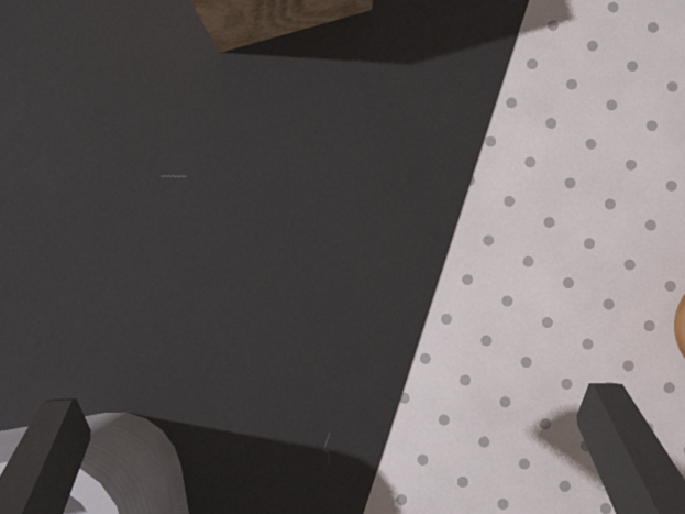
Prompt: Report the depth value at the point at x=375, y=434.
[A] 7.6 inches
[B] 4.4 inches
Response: [A]

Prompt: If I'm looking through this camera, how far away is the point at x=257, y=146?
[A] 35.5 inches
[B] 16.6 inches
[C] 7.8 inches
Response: [C]

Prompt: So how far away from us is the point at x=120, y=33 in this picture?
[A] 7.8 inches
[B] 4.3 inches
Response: [A]

